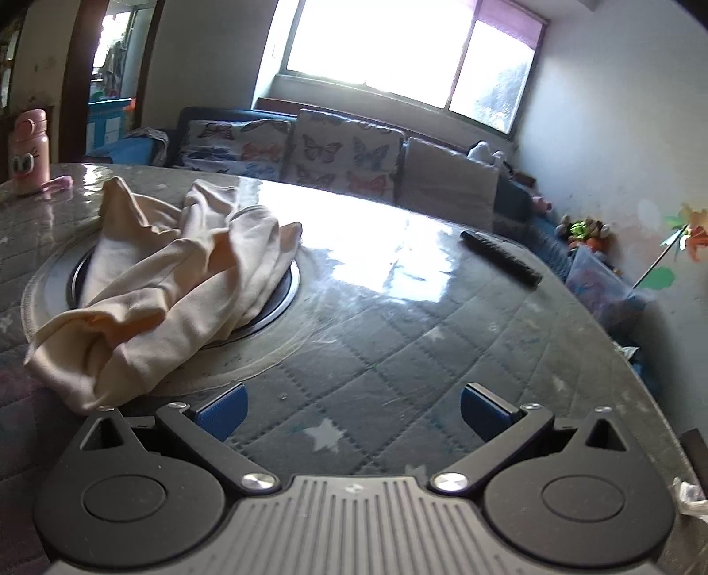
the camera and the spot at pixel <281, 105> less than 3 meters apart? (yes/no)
Yes.
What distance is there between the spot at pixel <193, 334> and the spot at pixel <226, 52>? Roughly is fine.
~2.1 meters.
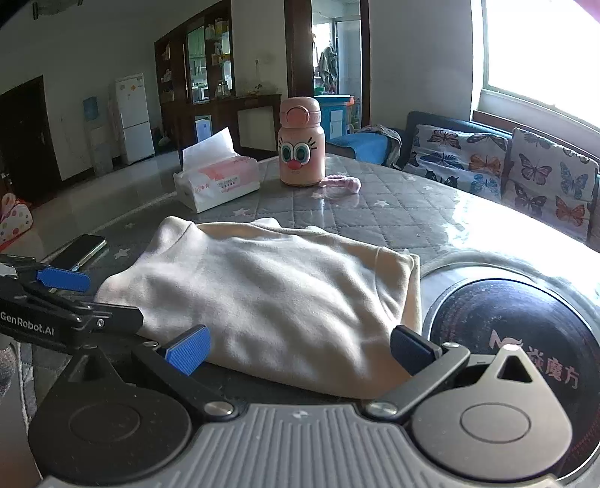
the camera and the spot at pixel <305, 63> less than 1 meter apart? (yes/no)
No.
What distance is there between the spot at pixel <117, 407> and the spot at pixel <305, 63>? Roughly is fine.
~2.9 meters.
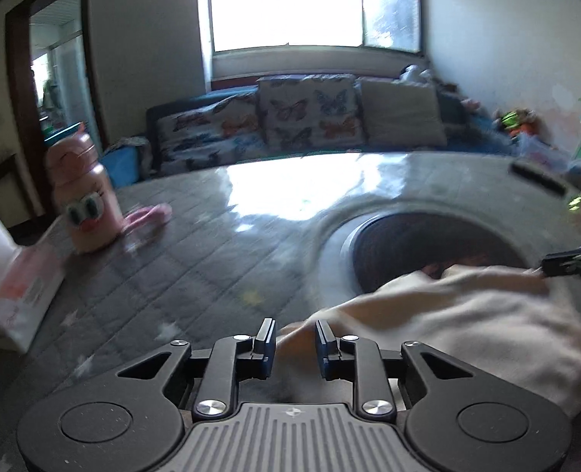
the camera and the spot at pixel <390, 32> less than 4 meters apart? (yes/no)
Yes.
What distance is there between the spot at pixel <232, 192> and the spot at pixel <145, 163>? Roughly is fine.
~1.3 meters.
